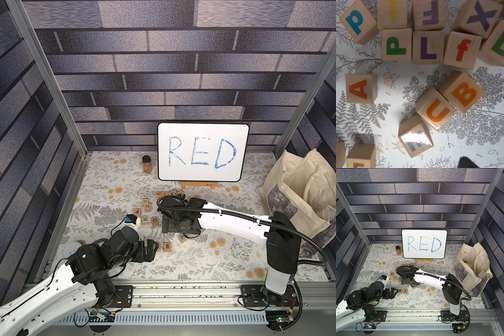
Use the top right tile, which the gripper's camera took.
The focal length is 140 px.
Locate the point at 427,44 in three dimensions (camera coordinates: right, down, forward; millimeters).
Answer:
(6, -36, 143)

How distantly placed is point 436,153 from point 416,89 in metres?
0.084

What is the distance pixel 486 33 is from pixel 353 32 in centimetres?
12.8

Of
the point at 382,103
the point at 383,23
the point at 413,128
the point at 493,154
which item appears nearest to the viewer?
the point at 383,23

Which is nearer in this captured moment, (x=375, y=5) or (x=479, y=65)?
(x=375, y=5)

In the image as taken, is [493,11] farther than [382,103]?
No

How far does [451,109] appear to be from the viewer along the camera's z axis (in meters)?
0.156

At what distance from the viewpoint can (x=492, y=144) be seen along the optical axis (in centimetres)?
20.0

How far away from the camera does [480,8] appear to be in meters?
0.145

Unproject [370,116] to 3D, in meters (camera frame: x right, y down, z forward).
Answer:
(-0.066, 0.040, 0.177)

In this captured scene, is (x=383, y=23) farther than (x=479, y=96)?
No

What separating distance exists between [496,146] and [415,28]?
16.7 cm

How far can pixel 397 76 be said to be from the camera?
174 millimetres

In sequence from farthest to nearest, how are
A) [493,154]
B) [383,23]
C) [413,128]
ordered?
[493,154] > [413,128] > [383,23]

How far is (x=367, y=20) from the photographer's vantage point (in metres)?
0.133

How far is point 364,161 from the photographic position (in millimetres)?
154

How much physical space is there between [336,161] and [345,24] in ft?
0.488

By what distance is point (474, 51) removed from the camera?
5.89 inches

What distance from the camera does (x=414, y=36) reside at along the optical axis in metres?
0.140

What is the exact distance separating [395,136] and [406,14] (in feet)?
0.453

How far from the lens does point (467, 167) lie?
9.7 cm

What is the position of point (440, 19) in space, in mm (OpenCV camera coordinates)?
(18, -57, 142)

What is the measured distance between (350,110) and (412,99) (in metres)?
0.083
